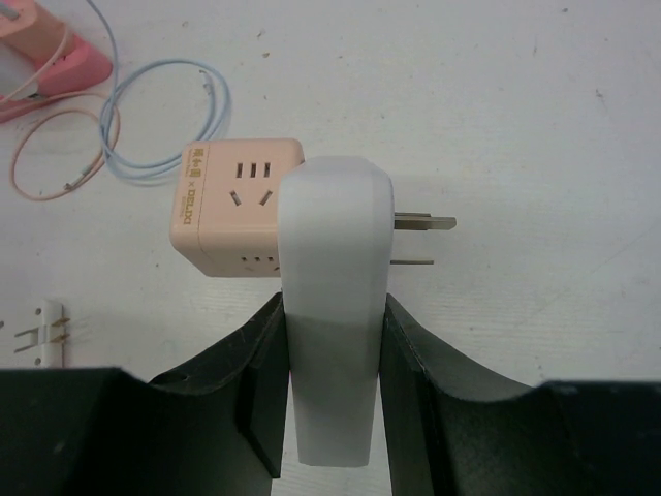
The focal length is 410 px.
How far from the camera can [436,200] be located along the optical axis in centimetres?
28.6

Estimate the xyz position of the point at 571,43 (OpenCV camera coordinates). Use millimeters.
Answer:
(174, -157, 299)

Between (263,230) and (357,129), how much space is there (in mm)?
177

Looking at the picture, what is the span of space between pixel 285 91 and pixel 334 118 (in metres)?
0.055

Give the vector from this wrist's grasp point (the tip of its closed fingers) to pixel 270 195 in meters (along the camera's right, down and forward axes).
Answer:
(-0.029, -0.044, 0.031)

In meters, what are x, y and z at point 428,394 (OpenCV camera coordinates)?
(0.014, 0.022, 0.065)

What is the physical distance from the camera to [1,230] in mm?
375

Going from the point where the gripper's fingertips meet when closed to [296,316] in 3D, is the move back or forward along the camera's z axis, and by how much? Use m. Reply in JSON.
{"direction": "back", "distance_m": 0.029}

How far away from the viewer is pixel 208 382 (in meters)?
0.070

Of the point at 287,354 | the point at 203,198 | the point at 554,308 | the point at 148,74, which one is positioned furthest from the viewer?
the point at 148,74

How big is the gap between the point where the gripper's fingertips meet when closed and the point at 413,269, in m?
0.136

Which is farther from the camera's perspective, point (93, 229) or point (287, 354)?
point (93, 229)

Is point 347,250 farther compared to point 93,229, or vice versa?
point 93,229

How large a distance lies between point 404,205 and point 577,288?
0.403 ft

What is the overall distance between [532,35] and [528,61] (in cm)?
2.4

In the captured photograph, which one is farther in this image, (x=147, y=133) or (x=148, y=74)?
(x=148, y=74)

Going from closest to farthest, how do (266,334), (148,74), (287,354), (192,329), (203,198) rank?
(266,334) → (287,354) → (203,198) → (192,329) → (148,74)

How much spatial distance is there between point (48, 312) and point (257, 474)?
316mm

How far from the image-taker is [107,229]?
0.346 metres

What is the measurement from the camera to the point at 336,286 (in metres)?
0.114

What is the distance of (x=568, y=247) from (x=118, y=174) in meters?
0.366

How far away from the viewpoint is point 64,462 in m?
0.031

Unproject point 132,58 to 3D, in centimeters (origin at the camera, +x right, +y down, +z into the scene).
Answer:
(-20.8, -19.8, 40.6)

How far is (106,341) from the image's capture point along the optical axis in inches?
12.33

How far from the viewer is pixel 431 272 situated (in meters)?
0.272

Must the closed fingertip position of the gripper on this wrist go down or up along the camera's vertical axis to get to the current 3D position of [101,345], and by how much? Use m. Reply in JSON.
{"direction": "down", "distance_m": 0.053}

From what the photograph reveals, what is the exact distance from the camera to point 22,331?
315 mm
